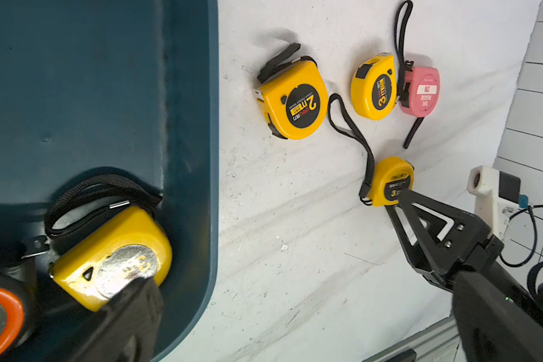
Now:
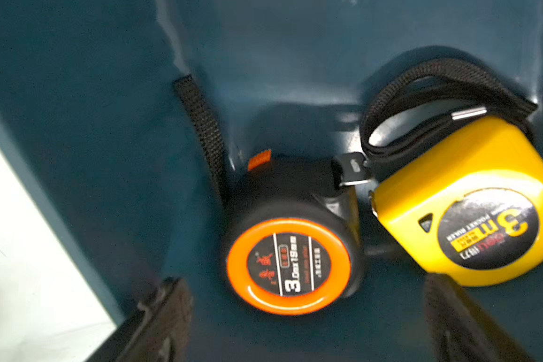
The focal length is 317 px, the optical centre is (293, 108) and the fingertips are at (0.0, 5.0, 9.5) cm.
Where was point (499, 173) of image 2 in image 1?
[135, 236]
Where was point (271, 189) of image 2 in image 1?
out of view
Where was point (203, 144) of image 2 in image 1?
out of view
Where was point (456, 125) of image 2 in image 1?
[113, 212]
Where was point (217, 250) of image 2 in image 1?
out of view
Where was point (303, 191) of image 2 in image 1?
out of view
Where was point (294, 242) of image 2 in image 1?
out of view
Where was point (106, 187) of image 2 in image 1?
out of view
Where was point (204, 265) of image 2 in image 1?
out of view
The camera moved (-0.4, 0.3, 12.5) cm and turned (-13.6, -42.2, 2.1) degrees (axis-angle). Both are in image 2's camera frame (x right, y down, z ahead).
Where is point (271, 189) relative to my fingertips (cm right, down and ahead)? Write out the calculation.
Same point in image 1: out of view, so can't triangulate
Depth by eye ≈ 11.7 cm
Right of the camera ≈ -0.8 cm
Down from the camera ≈ 2.8 cm
From the fingertips = (right, down, depth) − fingertips = (-0.8, 2.8, 11.7) − (0.0, 5.0, 9.5) = (-0.8, -2.2, 2.2) cm
If I closed now, would that point be between the fingertips? no
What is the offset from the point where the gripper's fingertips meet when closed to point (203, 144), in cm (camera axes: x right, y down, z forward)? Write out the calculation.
Same point in image 1: out of view, so can't triangulate
Depth by eye ≈ 12.8 cm
Right of the camera = (x − centre x) × depth ÷ focal length = (203 − 293) × 12.8 ÷ 317 = -3.6 cm
Down from the camera = (y − centre y) × depth ÷ focal length = (144 − 108) × 12.8 ÷ 317 = 1.5 cm
From the fingertips = (right, down, depth) − fingertips = (-3.6, 1.5, 12.8) − (0.0, 5.0, 9.5) = (-3.6, -3.5, 3.3) cm
If I closed now, would that point be between the fingertips? no
